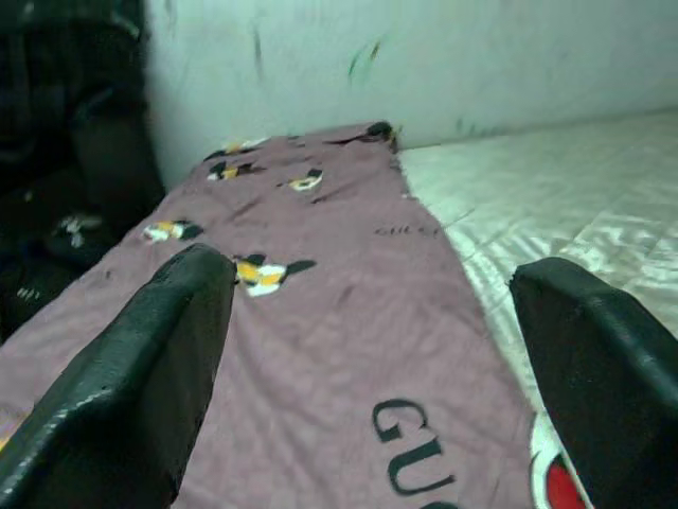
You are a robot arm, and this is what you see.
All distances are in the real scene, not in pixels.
The straight-line distance between the spot at pixel [304, 370] and the spot at pixel [469, 181] is 692 mm.
The straight-line distance between the spot at pixel [545, 492] and the spot at pixel [269, 344] is 290 mm.
The straight-line distance between the spot at pixel [233, 354] and the spot at pixel [181, 285] is 411 mm.
The distance between the camera and the spot at pixel [269, 344] comes out to 474 mm.
The camera sees the spot at pixel [469, 181] at a depth of 968 mm.
In this image, the depth of the spot at pixel [233, 354] is roughly 465 mm.
